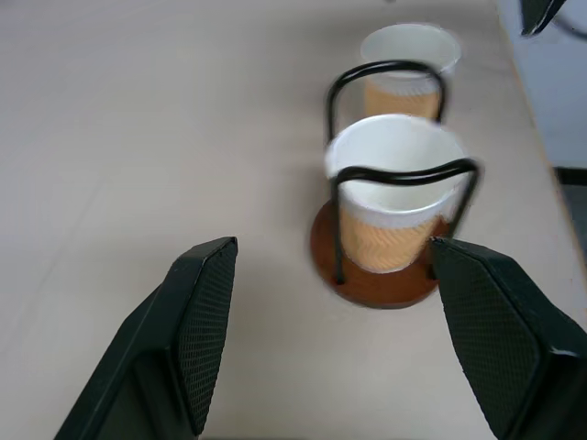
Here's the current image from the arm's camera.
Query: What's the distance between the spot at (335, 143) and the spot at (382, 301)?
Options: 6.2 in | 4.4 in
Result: 4.4 in
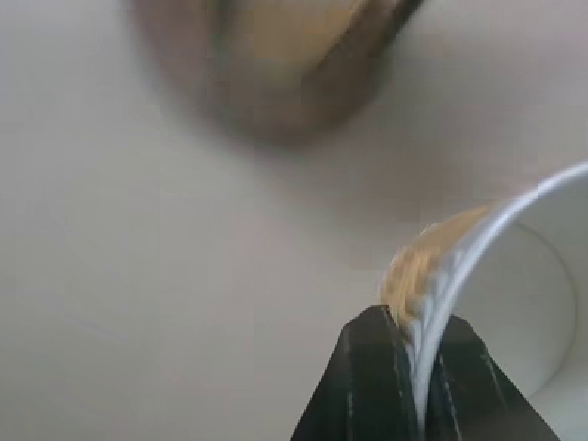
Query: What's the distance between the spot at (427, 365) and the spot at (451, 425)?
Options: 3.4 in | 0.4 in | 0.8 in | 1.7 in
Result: 0.4 in
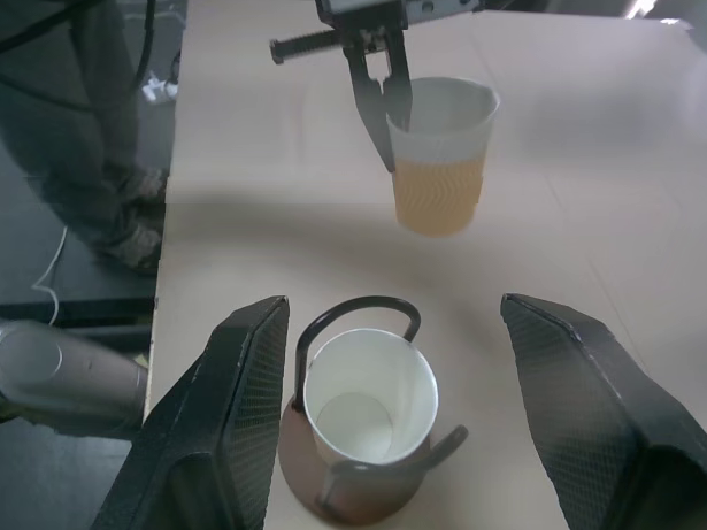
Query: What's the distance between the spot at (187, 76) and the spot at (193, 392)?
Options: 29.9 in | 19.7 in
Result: 19.7 in
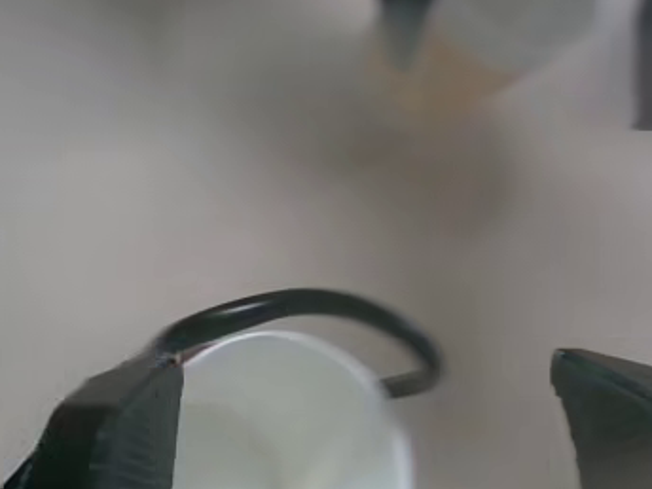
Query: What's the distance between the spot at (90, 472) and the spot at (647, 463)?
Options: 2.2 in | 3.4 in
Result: 2.2 in
